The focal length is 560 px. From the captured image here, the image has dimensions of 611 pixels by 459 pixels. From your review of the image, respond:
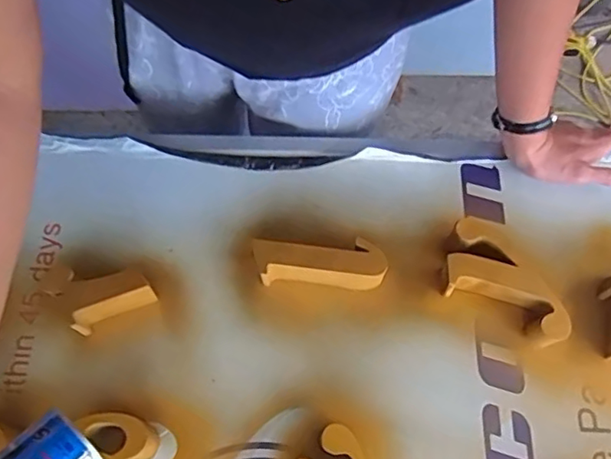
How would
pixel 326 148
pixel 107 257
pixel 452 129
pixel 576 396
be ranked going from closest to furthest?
pixel 576 396 → pixel 107 257 → pixel 326 148 → pixel 452 129

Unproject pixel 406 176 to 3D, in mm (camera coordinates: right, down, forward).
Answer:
(113, -59, 629)

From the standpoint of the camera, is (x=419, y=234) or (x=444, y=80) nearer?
(x=419, y=234)

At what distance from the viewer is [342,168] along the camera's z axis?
0.630 metres

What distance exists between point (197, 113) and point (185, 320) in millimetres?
328

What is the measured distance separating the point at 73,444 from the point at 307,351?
227mm

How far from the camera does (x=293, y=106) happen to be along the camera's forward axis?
644 mm

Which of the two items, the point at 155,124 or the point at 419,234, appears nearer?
the point at 419,234

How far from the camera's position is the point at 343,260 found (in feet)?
1.772

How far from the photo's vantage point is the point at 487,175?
62.0cm

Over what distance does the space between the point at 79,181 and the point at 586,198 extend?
55.9 cm

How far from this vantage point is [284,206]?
606 millimetres

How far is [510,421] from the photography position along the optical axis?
0.514m

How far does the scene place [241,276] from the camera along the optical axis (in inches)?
22.62

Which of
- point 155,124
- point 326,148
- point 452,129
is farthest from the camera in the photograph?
point 452,129

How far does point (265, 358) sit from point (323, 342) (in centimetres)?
5.8

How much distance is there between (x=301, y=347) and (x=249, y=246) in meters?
0.119

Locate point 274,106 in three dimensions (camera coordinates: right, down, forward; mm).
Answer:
(-36, -143, 657)

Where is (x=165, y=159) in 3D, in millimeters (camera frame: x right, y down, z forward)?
(-155, -78, 626)

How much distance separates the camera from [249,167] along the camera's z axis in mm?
622

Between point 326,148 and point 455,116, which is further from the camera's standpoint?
point 455,116

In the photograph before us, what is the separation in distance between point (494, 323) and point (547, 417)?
3.71 inches

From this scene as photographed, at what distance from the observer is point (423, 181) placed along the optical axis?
625mm
